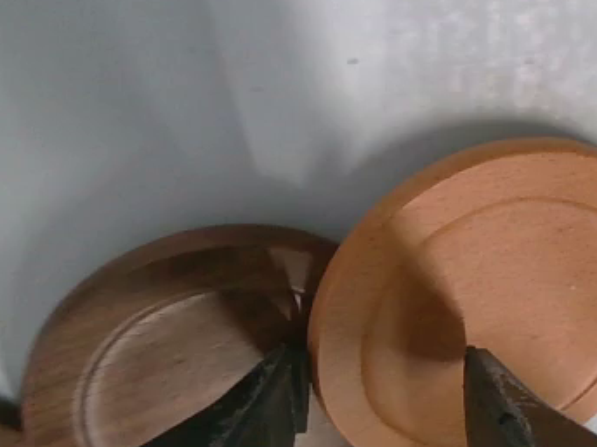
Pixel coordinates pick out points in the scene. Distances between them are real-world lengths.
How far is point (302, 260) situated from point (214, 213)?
21 mm

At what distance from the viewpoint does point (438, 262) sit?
14.2 cm

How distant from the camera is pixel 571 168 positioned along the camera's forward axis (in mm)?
135

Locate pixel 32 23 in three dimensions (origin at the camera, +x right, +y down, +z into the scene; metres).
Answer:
(-0.045, -0.034, 0.126)

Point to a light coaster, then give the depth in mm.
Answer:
(521, 281), 148 mm

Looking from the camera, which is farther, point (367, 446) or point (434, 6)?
point (367, 446)

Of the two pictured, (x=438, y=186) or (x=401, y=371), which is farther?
(x=401, y=371)

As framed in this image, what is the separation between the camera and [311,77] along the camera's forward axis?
5.24 inches

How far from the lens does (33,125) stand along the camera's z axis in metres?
0.13

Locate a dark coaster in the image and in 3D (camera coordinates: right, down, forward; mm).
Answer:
(158,366), at (-30, 31, 149)

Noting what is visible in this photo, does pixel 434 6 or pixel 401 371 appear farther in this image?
pixel 401 371

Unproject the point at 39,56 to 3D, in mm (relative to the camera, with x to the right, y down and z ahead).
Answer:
(-45, -29, 129)

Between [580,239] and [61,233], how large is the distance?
4.34 inches

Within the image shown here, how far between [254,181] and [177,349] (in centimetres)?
4.0

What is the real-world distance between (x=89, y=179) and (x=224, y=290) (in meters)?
0.03

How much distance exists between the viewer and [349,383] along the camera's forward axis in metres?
0.15

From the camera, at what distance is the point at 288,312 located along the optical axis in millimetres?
148

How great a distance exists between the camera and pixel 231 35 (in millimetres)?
129

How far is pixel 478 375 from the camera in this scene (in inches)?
4.73
